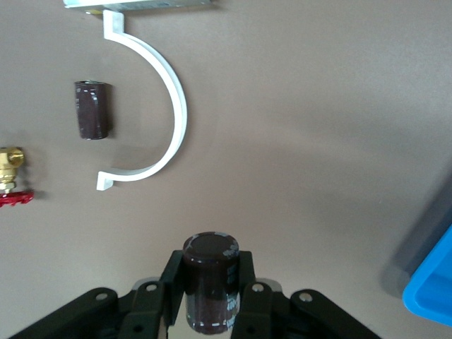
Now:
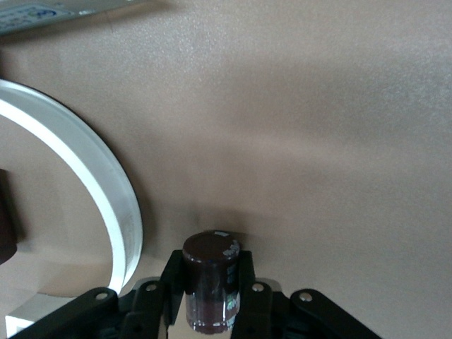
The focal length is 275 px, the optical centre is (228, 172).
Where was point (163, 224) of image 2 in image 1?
[198, 121]
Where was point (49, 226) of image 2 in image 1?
[130, 121]
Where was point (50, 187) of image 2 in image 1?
[136, 97]
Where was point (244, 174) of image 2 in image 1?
[244, 95]
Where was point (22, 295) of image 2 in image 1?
[100, 169]
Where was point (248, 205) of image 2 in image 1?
[245, 112]
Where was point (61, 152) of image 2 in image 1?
[159, 71]
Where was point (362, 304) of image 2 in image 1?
[298, 172]
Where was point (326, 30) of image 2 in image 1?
[288, 28]
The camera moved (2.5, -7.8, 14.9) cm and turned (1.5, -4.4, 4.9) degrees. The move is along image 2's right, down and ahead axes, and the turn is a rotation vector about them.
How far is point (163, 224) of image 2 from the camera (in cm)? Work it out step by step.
Same point in image 1: (198, 121)
Lens distortion: small
Without the rotation = (198, 121) rotated by (-1.5, 4.4, -4.9) degrees = (215, 131)
Parallax in y = 131 − 224 = -93 px
Pixels from centre = 131 − 172 = -41 px
Depth = (focal length × move down − pixels from centre × move ahead) ÷ parallax = (275 × (-7.8) − (-41) × 14.9) ÷ (-93) = (-2145 − (-610.9)) ÷ (-93) = -1534.1 ÷ (-93) = 16.5 cm
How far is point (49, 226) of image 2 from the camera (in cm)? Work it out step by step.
Same point in image 1: (130, 121)
Lens distortion: small
Without the rotation = (130, 121) rotated by (-1.5, 4.4, -4.9) degrees = (150, 137)
Parallax in x = 150 − 49 = 101 px
Pixels from centre = 150 − 228 = -78 px
Depth = (focal length × move right − pixels from centre × move ahead) ÷ parallax = (275 × 2.5 − (-78) × 14.9) ÷ 101 = (687.5 − (-1162.2)) ÷ 101 = 1849.7 ÷ 101 = 18.3 cm
